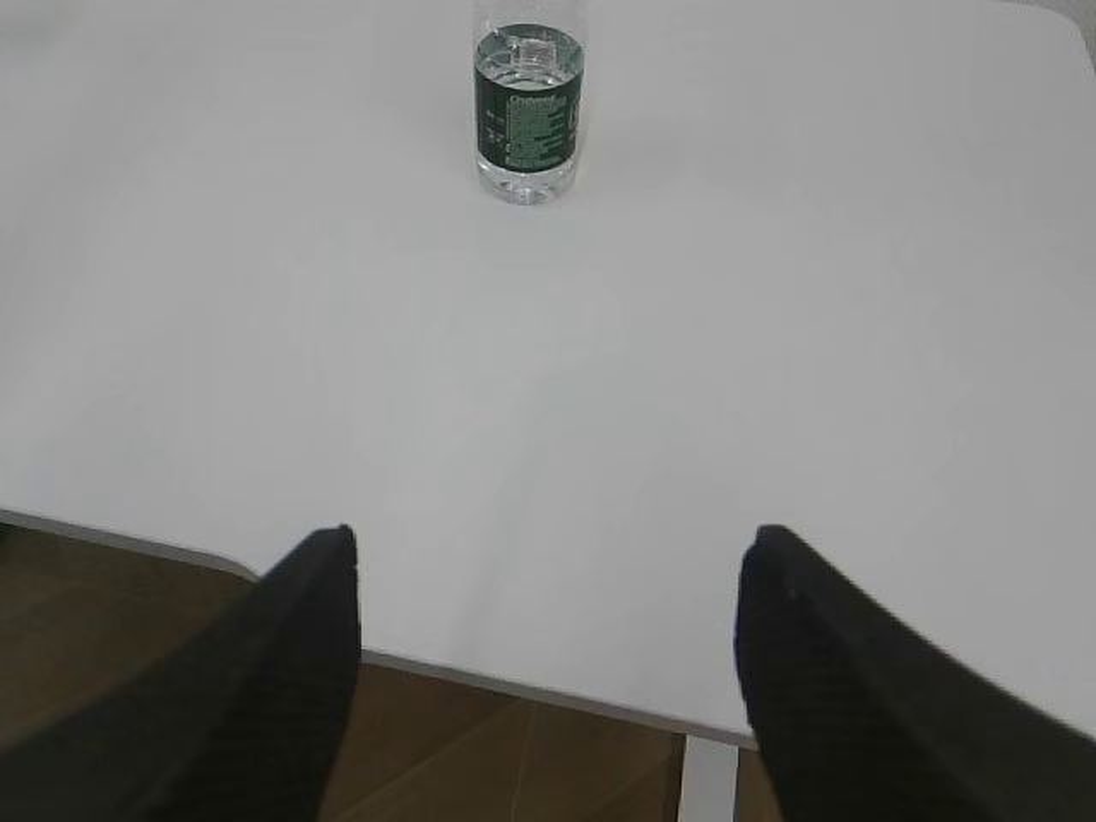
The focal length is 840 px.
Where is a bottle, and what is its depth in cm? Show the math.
Position in the image: (528, 112)
Endpoints: (475, 102), (581, 102)
Size in the image = 581 - 475 = 106 px
Real size ≈ 5.7 cm
Distance from the camera = focal length * real size / size in the image = 840 * 5.7 / 106 = 45.2 cm
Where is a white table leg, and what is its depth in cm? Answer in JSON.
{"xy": [706, 780], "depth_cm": 85.7}
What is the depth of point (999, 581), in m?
0.370
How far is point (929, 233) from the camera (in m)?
0.502
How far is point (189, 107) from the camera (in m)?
0.526
